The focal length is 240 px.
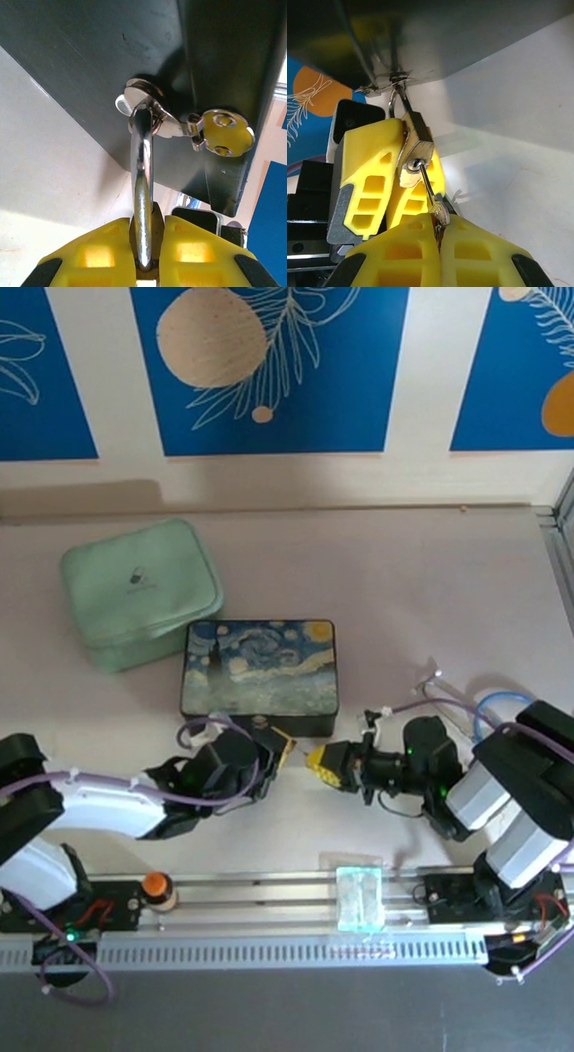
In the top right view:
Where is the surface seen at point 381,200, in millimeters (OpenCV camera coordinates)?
(-25, 29, 121)

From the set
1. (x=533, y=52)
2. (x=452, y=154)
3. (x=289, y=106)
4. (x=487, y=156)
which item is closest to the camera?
(x=533, y=52)

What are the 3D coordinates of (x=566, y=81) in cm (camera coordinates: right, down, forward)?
(5.2, -2.4, 8.8)

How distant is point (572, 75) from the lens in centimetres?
8.3

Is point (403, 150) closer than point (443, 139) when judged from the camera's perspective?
Yes

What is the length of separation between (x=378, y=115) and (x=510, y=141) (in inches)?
4.87

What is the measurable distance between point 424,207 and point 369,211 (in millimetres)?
31

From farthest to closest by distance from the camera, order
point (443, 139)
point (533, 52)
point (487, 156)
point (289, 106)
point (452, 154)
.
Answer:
point (289, 106) > point (443, 139) > point (452, 154) > point (487, 156) > point (533, 52)

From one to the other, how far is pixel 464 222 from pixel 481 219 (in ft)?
0.637

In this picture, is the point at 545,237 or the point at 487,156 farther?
the point at 487,156

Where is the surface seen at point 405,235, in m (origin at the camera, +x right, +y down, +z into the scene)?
(-0.008, 0.029, 0.074)

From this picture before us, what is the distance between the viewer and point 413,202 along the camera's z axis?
5.11 inches

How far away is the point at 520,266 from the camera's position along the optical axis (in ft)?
0.190

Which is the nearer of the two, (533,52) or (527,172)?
(533,52)

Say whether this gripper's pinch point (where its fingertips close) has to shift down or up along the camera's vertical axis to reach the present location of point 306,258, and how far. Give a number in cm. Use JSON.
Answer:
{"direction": "down", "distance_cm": 3.4}

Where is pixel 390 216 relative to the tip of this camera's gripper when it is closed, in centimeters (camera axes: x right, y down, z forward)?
(-2.6, 0.7, 3.7)

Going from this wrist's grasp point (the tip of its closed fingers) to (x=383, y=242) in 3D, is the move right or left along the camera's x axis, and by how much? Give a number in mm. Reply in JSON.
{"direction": "left", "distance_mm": 18}

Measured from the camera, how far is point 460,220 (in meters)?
0.085

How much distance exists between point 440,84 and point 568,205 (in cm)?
21.0

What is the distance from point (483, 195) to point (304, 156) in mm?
632

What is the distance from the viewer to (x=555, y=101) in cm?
9.6

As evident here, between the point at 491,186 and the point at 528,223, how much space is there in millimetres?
54

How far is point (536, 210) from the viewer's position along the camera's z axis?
13.6 cm

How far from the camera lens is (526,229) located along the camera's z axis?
0.156 metres

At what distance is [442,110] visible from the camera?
0.318 meters

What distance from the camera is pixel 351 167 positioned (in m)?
0.112

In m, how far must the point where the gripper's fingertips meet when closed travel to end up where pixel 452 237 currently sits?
0.022
